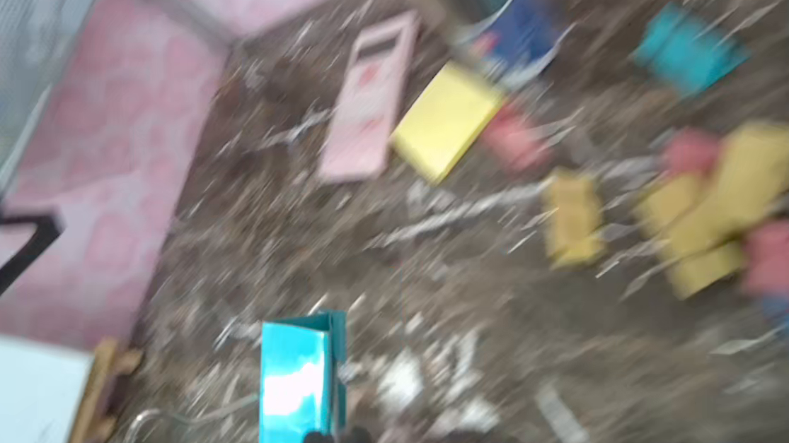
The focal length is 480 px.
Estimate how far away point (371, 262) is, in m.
0.41
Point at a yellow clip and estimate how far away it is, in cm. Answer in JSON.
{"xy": [575, 247], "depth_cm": 29.1}
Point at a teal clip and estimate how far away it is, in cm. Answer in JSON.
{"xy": [683, 50], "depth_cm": 28.4}
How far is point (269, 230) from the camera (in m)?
0.54
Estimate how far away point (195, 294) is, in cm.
59.8
